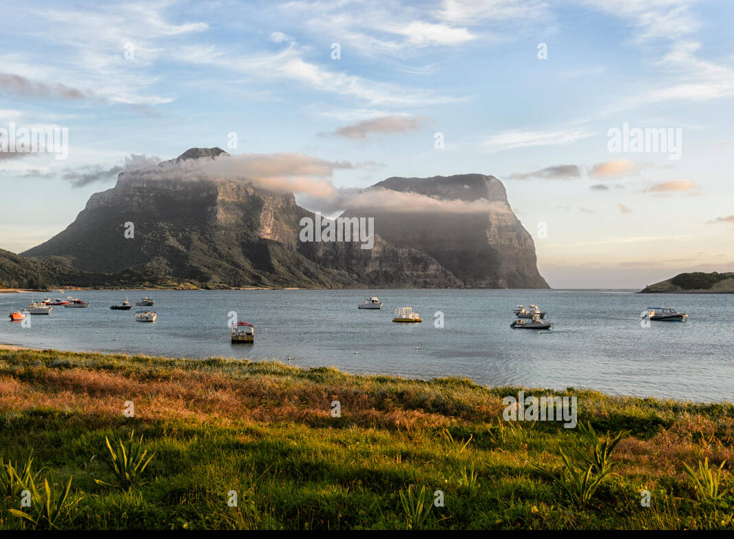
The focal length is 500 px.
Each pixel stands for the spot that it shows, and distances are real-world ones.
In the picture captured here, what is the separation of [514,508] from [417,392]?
12.3 metres

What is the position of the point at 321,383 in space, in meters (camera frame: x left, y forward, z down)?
(2.14, 22.77, 5.28)

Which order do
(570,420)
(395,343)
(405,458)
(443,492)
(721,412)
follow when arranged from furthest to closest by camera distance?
1. (395,343)
2. (721,412)
3. (570,420)
4. (405,458)
5. (443,492)

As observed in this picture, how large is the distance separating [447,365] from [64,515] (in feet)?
135

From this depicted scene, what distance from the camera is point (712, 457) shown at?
10.8 metres

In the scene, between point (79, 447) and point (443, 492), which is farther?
point (79, 447)

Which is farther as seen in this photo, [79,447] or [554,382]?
[554,382]

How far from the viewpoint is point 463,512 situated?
21.7 ft

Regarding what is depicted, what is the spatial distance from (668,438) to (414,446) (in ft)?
23.4

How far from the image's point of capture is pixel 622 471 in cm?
894

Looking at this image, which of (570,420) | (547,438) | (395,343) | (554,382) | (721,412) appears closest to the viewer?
(547,438)

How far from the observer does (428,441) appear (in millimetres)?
10865

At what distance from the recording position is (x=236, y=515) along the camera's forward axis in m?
6.02

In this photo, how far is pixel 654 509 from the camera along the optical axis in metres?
6.78

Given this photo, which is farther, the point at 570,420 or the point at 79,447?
the point at 570,420

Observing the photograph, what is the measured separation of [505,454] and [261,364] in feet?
80.5

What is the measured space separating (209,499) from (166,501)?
66cm

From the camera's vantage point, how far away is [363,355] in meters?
51.8

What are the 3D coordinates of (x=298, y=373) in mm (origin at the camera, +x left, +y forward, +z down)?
(4077, 29092, 6154)

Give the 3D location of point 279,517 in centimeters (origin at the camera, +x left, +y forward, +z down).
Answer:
(112, 626, 314)

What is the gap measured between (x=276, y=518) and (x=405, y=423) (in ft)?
24.4

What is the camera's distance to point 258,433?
421 inches

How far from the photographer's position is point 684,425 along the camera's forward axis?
14800 millimetres
